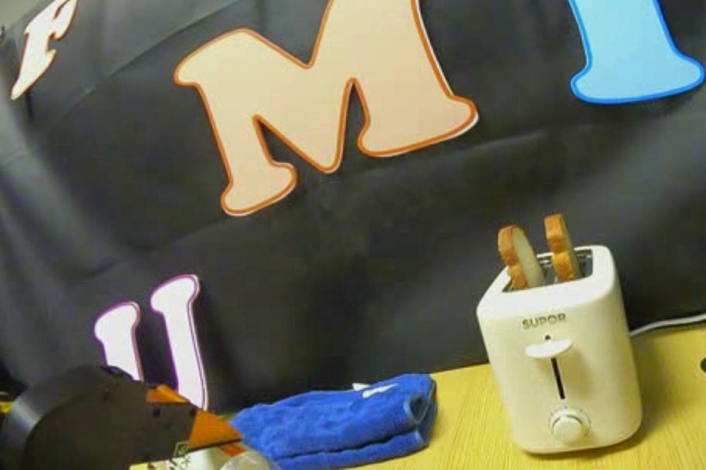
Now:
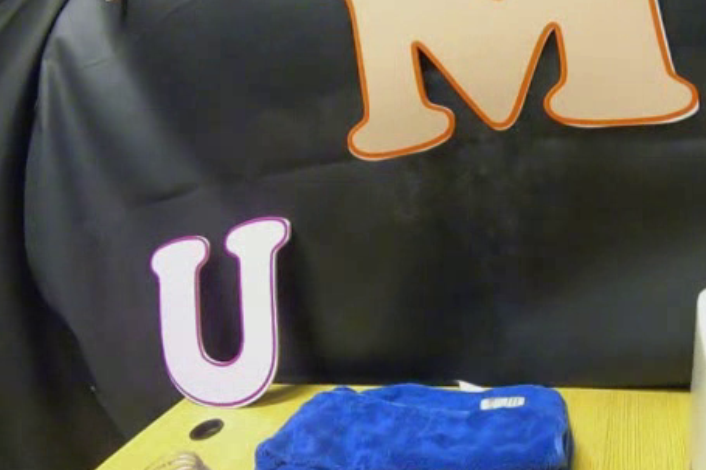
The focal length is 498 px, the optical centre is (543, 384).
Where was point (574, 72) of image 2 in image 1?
[375, 113]
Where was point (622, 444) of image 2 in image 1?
[475, 403]
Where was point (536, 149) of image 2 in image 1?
[363, 180]
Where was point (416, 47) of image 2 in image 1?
[256, 119]
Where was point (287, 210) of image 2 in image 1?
[192, 267]
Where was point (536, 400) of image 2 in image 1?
[405, 383]
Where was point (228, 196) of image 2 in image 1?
[145, 264]
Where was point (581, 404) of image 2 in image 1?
[448, 381]
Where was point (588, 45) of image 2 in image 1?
[382, 89]
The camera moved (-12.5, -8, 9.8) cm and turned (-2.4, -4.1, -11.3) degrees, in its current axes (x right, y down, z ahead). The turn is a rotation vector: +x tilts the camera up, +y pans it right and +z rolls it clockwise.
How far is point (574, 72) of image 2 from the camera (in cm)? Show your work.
Same point in image 1: (375, 113)
Lens distortion: too large to triangulate
Depth ≈ 42.1 cm
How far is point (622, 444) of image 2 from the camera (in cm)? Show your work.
Same point in image 1: (475, 403)
Lens distortion: too large to triangulate
Depth ≈ 51.8 cm
